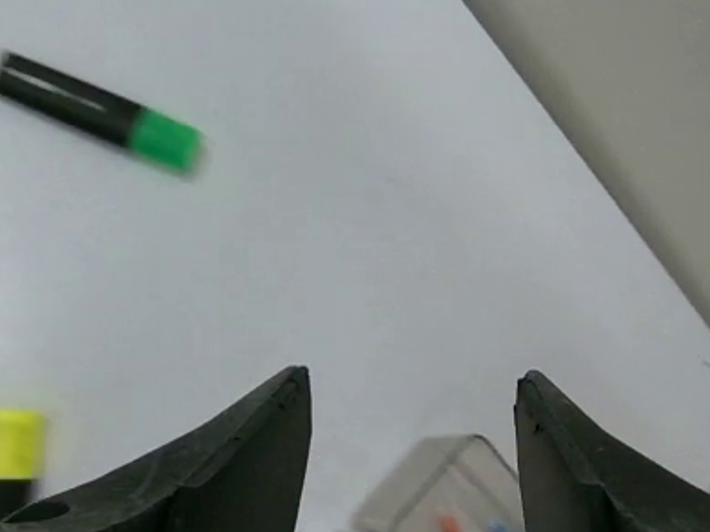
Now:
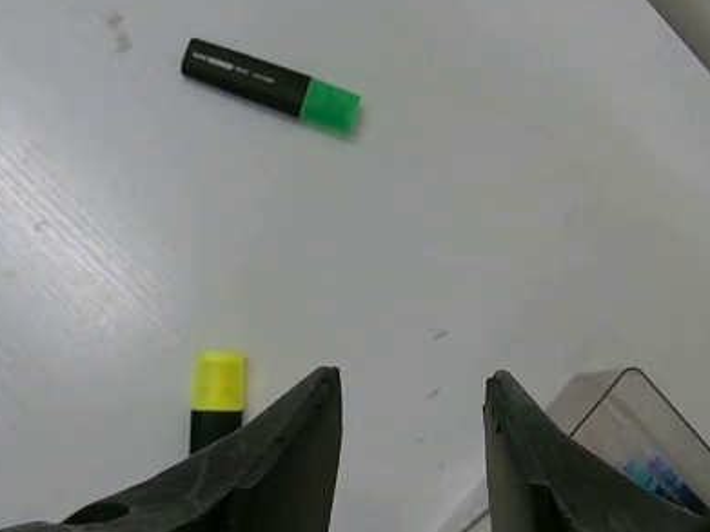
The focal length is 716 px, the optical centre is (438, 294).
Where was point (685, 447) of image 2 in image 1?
hidden
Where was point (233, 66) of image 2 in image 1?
[54, 87]
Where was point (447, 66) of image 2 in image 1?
[300, 109]
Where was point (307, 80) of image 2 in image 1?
[139, 109]
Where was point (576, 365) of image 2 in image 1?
[421, 429]
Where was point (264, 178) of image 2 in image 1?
[82, 214]
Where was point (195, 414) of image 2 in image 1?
out of view
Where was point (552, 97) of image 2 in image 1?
[410, 150]
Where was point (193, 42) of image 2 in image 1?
[8, 56]
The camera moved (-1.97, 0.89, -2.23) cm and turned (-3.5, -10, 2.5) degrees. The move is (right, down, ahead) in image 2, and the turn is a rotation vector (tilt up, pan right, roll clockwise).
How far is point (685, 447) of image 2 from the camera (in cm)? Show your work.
In image 1: hidden, so can't triangulate
Depth by eye ≈ 48.0 cm
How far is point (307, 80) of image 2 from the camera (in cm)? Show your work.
In image 1: (139, 109)
Lens distortion: small
Corrected for the turn = (139, 109) rotated by (3.5, 10, -2.5) degrees = (265, 83)
Shift in x = 265 - 307 = -42 px
Pixels from centre = 265 - 438 = -173 px
Depth = (focal length * move right - pixels from centre * move ahead) / shift = (716 * (-1.97) - (-173) * (-2.23)) / (-42) = (-1410.52 - 385.79) / (-42) = -1796.31 / (-42) = 42.8 cm
